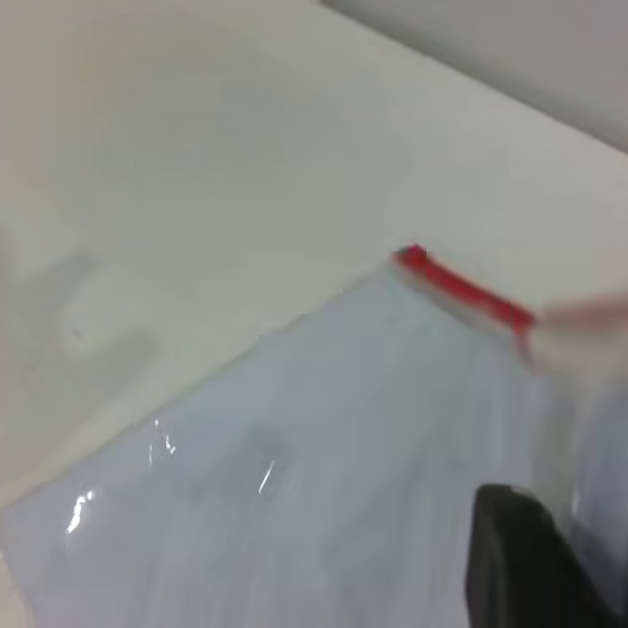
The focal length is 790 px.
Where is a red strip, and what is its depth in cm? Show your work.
Pixel: (414, 261)
Edge pixels: (400, 251), (530, 329)
Apparent span = √((530 − 400)² + (329 − 251)²) = 152 px
Actual span ≈ 7.4 cm
Depth = focal length × actual span / apparent span = 790 × 7.4 / 152 = 38.5 cm
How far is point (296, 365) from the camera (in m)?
0.362
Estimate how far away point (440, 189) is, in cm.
40.5
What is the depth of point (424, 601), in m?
0.287
